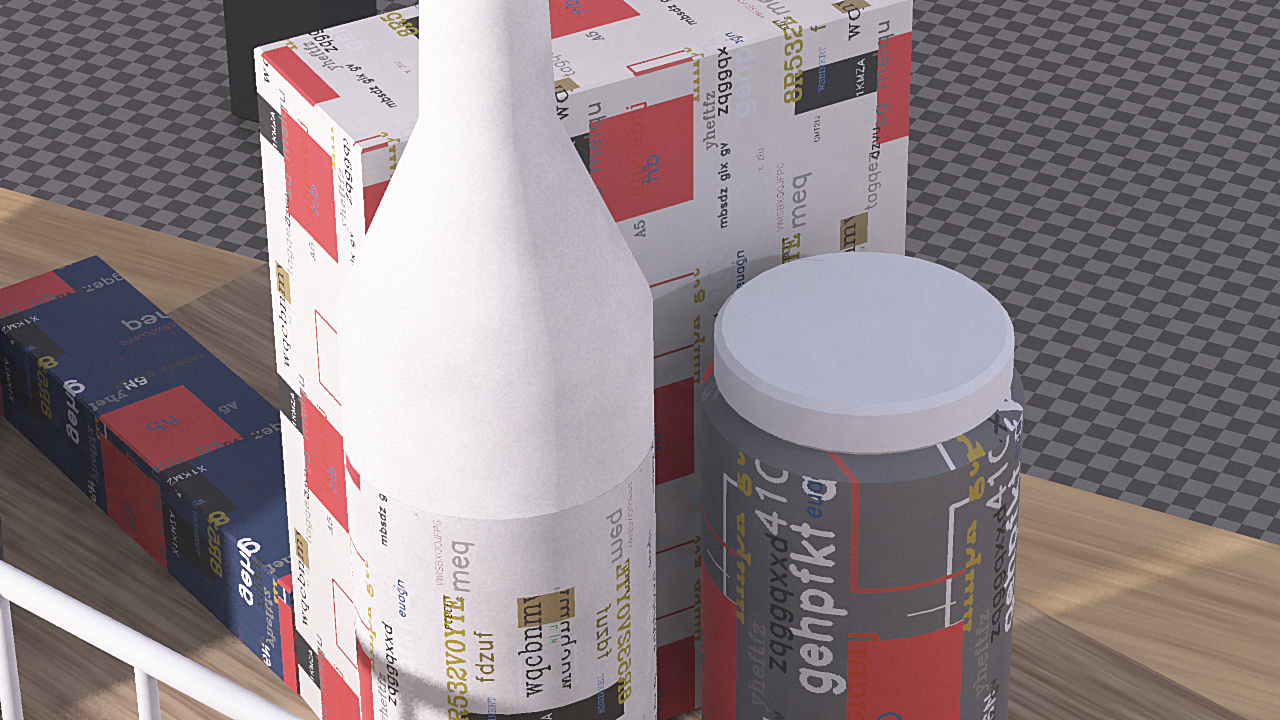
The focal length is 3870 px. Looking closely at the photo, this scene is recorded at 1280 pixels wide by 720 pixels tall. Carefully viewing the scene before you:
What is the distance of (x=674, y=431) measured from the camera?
104.0 centimetres

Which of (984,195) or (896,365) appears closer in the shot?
(896,365)

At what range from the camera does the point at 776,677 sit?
1.002m

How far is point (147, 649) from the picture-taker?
0.911 metres

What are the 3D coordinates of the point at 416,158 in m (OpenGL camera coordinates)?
(-0.052, 0.047, -0.897)

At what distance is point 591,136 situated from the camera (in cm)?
97.7

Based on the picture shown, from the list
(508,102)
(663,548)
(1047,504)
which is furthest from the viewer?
(1047,504)

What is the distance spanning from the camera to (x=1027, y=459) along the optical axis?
2464 millimetres

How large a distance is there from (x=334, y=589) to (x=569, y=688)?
0.405ft

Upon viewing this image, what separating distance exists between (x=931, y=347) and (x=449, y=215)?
0.148m

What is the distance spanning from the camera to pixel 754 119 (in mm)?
1002

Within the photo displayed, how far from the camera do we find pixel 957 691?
3.303ft

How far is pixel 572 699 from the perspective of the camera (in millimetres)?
950

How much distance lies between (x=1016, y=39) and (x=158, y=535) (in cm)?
186.2

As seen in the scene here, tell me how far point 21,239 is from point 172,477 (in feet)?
0.705

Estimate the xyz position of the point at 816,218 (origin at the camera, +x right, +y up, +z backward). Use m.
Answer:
(0.047, 0.038, -1.029)

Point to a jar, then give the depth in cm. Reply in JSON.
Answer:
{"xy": [859, 495], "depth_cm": 96.3}

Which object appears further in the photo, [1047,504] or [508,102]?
[1047,504]
